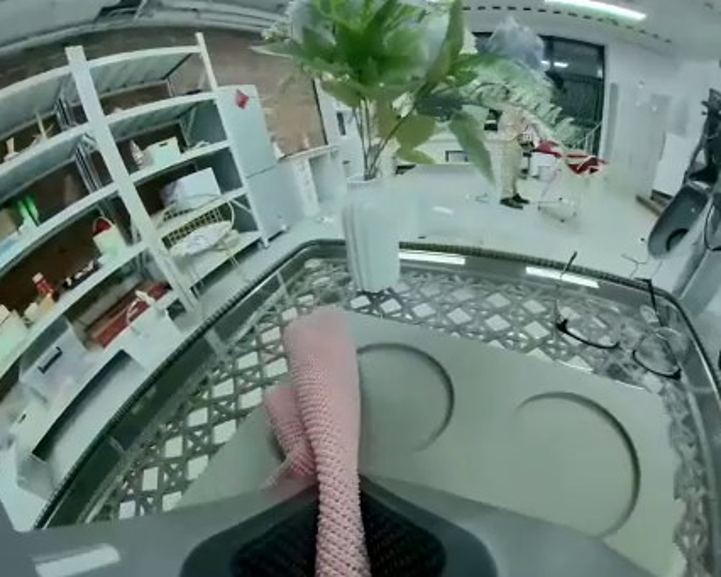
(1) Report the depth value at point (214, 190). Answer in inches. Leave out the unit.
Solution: 76.5
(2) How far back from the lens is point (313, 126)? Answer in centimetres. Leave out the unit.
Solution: 395.2
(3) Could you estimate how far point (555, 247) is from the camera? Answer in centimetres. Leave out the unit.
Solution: 177.1
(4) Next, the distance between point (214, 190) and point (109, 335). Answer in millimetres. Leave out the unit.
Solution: 1387
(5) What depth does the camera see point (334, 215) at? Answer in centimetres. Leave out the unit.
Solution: 301.5
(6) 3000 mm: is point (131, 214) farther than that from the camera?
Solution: No
